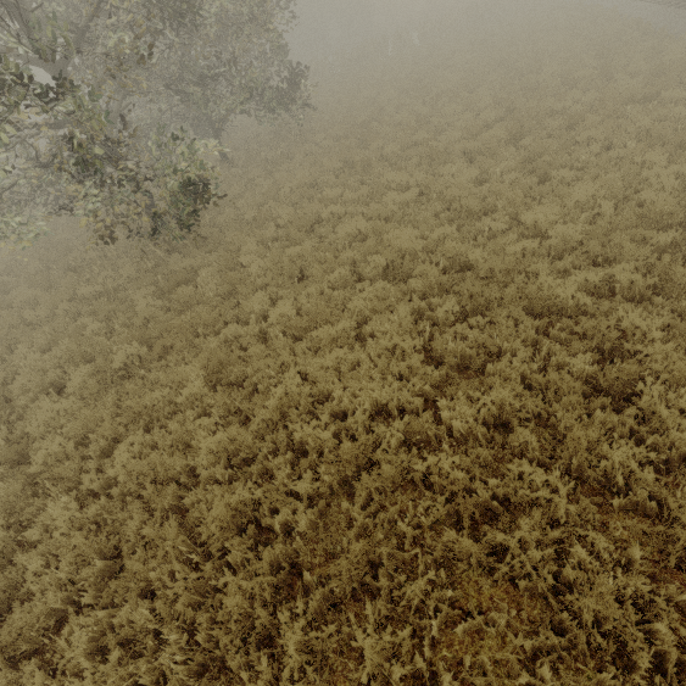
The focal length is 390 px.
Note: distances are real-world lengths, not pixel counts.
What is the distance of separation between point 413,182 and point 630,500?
30.9ft

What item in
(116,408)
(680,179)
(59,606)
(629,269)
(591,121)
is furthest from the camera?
(591,121)

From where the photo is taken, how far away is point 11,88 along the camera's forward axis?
19.5ft

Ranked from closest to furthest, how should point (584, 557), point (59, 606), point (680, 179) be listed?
point (584, 557) → point (59, 606) → point (680, 179)

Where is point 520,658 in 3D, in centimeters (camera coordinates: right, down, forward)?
(152, 268, 335)

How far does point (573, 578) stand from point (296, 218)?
9572 millimetres

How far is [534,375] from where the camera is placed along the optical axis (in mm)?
5167

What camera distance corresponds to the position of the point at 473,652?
12.1 ft

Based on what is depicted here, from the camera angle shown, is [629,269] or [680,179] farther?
[680,179]

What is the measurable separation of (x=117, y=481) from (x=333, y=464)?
3.73m

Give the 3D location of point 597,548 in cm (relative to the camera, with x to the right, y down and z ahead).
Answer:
(248, 200, 378)

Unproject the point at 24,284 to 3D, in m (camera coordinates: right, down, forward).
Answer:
(-10.49, -1.96, 13.12)

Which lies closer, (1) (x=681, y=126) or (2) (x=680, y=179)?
(2) (x=680, y=179)

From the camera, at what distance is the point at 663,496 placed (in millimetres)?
3856

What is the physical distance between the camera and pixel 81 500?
20.0 ft

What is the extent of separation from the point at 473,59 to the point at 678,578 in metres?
26.0

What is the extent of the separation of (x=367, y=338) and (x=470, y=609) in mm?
4077

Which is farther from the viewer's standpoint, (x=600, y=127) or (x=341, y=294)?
(x=600, y=127)

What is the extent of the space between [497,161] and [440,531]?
9.98 meters

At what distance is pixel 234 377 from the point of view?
720 centimetres

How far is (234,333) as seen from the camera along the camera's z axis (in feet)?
26.3

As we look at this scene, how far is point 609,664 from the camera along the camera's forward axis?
3.40m

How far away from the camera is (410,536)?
14.6ft
